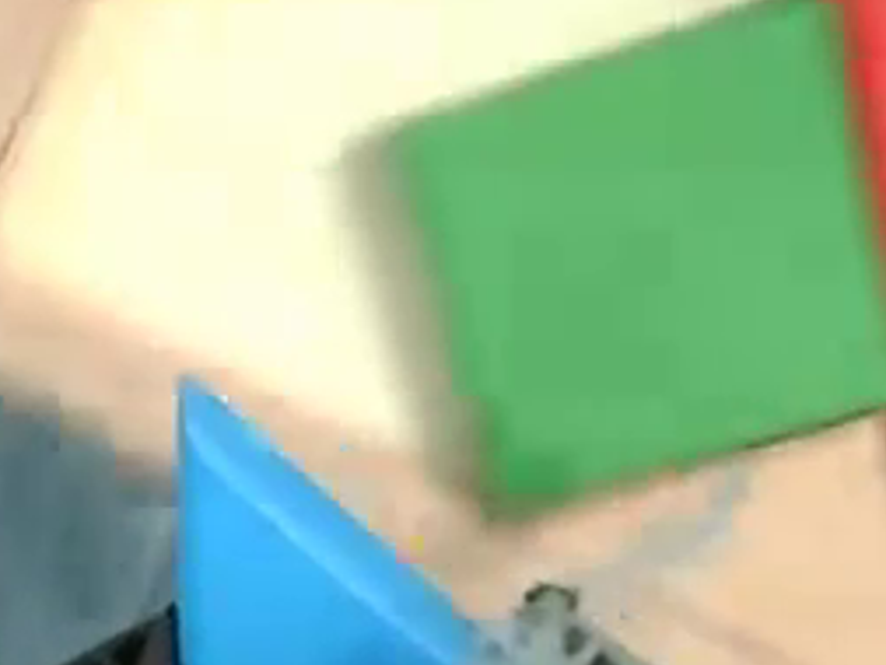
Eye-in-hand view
- Pulling a string tight with the blue triangle as the anchor and the green square as the far end, which way does it stretch in the image, left or right?
- right
- Viewing this photo upside down, on which side of the blue triangle does the green square appear: left or right?
- left
- Using top-left origin pixel coordinates, which of the blue triangle or the green square has the maximum vertical coordinate?
- the blue triangle
